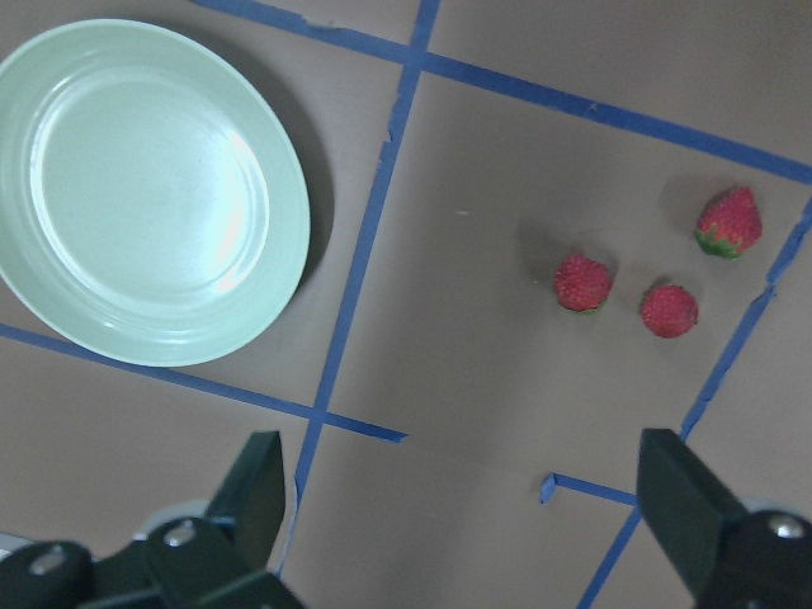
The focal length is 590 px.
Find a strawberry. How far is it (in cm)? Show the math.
Location: (728, 227)
Opposite edges: (714, 201), (746, 249)
Size in the image = √((746 - 714)² + (249 - 201)²) = 58 px
True size ≈ 3.2 cm
Distance = focal length × true size / size in the image = 590 × 3.2 / 58 = 32.6 cm
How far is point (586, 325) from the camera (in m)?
0.37
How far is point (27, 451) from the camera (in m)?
0.44
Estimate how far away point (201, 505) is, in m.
0.45
